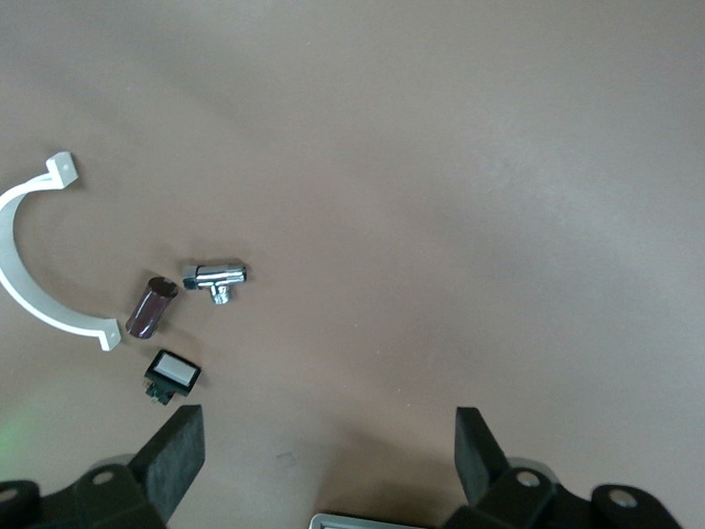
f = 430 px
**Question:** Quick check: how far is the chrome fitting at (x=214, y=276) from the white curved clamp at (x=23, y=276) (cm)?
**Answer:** 19.7 cm.

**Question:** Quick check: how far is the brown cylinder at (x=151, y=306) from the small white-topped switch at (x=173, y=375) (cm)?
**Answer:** 8.4 cm.

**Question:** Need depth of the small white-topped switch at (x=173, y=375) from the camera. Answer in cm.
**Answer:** 45.1 cm.

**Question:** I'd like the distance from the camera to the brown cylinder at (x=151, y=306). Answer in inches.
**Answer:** 16.3 in.

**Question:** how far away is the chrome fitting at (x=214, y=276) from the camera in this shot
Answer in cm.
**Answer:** 40.7 cm.

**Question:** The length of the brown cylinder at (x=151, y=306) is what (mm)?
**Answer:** 67 mm.

